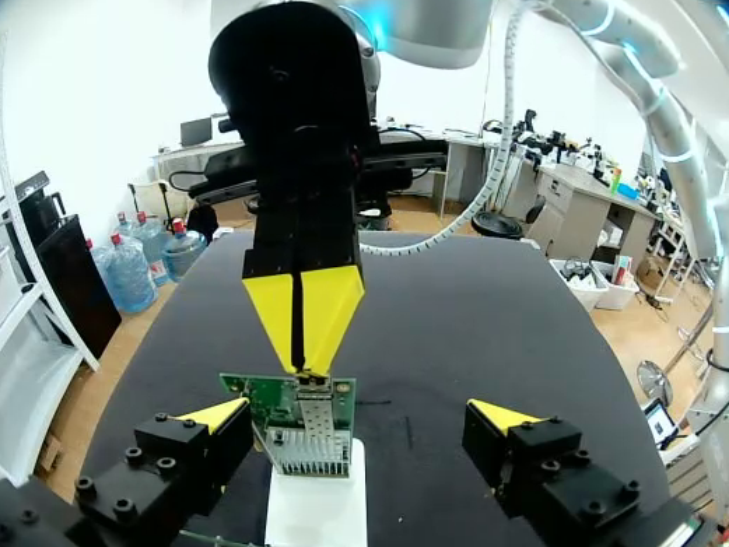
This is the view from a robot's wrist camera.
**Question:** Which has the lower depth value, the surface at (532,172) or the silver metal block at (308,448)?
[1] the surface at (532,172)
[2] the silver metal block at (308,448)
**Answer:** 2

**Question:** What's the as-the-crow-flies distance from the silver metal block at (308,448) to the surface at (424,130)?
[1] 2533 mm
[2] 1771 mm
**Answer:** 1

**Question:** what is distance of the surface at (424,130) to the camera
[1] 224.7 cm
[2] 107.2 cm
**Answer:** 1

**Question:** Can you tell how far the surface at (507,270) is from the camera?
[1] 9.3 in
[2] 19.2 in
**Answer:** 2

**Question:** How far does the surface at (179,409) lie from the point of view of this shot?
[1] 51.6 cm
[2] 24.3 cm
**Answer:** 2

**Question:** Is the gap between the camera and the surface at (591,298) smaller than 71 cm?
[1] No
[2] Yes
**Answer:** 1

